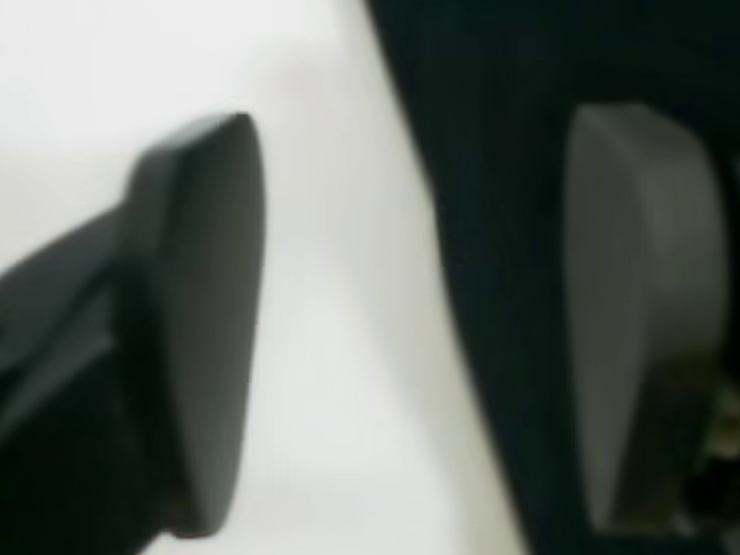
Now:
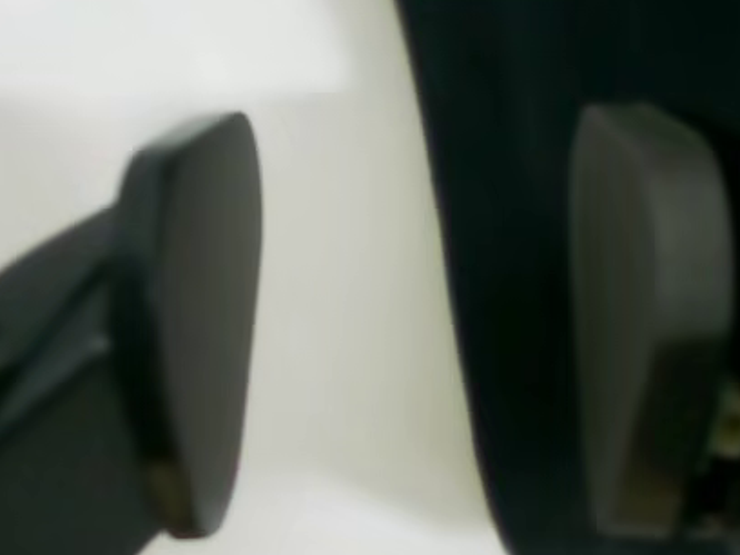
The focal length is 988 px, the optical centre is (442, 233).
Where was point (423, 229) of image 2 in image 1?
out of view
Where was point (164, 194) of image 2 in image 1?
on the gripper
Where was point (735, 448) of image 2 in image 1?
on the gripper
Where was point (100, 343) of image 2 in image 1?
on the gripper
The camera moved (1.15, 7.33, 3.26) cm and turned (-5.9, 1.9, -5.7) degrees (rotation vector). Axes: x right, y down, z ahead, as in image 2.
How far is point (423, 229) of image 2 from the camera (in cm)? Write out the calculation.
Same point in image 1: out of view, so can't triangulate
Depth ~ 16.4 cm
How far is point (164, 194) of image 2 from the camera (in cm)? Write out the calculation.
Same point in image 1: it moves with the camera, so can't triangulate
Depth ~ 9.0 cm
